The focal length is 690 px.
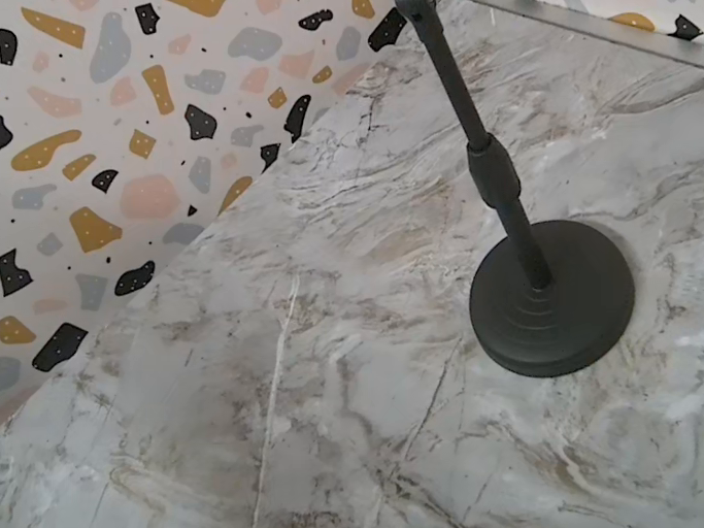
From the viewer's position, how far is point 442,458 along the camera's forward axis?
18.38 inches

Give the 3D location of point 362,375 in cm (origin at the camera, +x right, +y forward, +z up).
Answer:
(1.0, 53.5, -7.6)

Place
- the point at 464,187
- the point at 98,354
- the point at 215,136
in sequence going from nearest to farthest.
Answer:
1. the point at 464,187
2. the point at 98,354
3. the point at 215,136

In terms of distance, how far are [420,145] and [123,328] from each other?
0.334m

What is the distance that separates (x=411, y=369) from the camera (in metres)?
0.517

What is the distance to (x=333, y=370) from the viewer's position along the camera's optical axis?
0.552 meters

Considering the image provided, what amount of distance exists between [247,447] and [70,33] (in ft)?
1.301

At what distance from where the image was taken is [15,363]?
0.768 metres

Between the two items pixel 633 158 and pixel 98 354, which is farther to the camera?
pixel 98 354

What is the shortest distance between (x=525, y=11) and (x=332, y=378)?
410 mm

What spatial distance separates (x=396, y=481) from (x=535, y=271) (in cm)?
15.9

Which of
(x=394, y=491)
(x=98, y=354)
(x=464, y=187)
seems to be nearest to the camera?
(x=394, y=491)

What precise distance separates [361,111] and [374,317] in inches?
9.89

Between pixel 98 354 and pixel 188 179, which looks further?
pixel 188 179

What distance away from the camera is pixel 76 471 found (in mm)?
623

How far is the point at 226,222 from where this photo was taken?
2.374 ft

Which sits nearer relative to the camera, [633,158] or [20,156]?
[633,158]

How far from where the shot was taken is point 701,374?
0.415 metres

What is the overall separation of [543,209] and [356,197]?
0.610 ft

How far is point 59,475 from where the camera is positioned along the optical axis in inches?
24.74

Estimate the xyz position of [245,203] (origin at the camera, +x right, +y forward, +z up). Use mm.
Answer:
(-108, 728, 62)

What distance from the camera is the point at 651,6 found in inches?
23.58

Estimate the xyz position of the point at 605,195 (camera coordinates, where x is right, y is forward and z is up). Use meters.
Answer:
(0.196, 0.520, 0.050)
